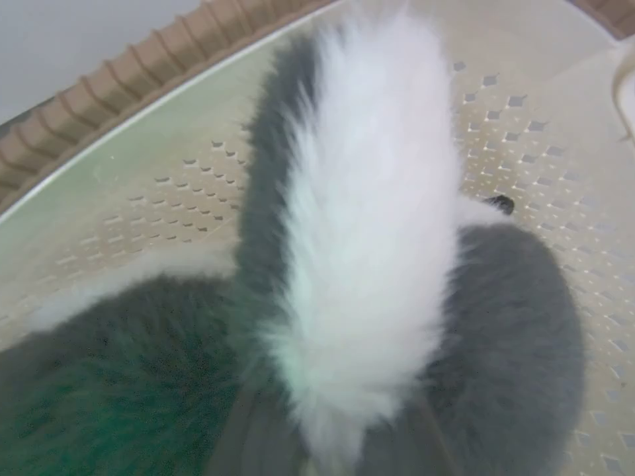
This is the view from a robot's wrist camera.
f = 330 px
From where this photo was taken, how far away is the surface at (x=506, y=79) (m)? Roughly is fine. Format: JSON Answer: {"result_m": 0.12}
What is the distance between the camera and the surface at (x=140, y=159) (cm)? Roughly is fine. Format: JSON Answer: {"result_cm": 11}
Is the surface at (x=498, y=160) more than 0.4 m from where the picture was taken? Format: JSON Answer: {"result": false}
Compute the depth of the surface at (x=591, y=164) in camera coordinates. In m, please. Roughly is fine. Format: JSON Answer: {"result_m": 0.11}
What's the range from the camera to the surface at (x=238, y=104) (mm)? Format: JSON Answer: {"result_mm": 114}
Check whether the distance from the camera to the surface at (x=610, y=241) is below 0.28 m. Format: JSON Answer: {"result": true}
